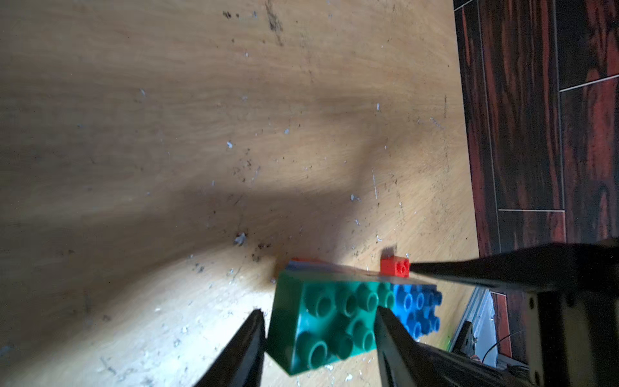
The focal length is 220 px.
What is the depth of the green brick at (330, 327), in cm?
8.9
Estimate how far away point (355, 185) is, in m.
0.225
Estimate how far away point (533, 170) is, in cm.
47.3
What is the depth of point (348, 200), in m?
0.217
